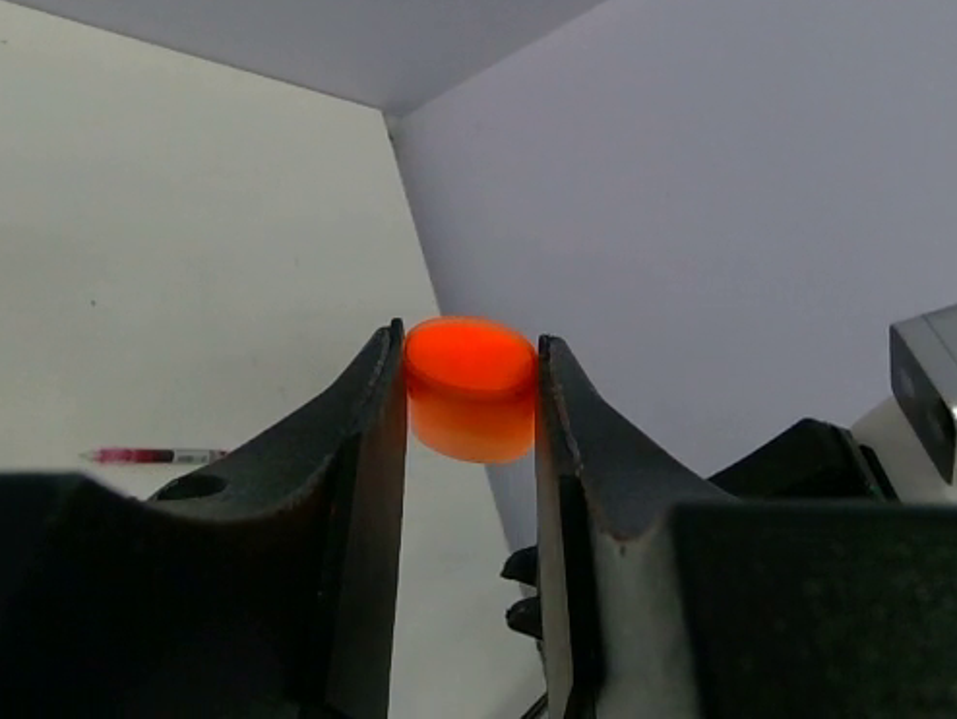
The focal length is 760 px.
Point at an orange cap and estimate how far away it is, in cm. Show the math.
Position in the image: (469, 386)
Opposite edges: (470, 318), (470, 462)
Apparent size = 462 - 318 = 144 px
Physical size ≈ 2.7 cm
Distance = focal length × physical size / apparent size = 760 × 2.7 / 144 = 14.2 cm
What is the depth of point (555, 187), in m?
0.884
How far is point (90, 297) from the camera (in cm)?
54.3
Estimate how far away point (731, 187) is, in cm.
78.6
